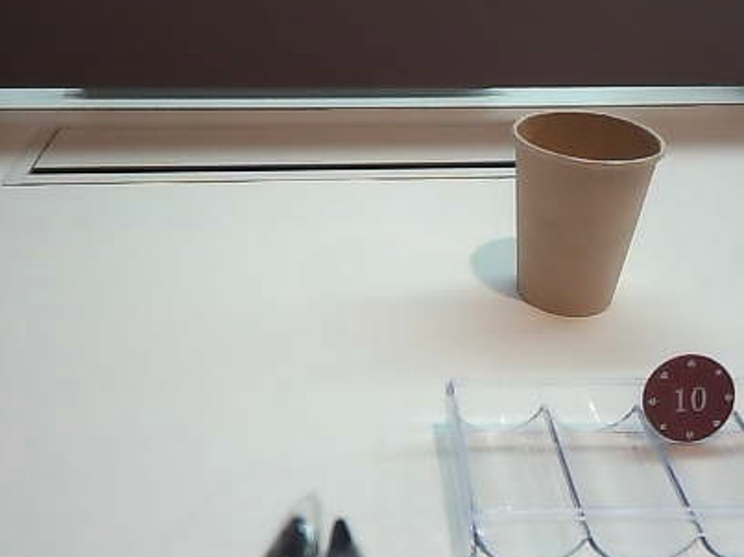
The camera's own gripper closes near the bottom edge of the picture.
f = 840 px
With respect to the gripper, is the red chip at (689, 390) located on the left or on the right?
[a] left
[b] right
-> [b] right
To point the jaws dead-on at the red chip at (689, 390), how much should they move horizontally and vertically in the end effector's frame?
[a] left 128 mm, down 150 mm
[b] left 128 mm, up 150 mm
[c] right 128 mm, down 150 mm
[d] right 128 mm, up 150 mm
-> [c] right 128 mm, down 150 mm
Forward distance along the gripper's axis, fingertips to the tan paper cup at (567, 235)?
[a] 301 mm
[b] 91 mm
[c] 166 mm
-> [a] 301 mm
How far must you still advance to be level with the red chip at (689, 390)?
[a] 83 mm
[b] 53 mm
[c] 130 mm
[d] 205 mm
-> [d] 205 mm
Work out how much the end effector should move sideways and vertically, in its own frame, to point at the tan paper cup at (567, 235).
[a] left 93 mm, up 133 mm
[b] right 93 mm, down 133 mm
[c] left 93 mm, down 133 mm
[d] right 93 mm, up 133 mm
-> [b] right 93 mm, down 133 mm
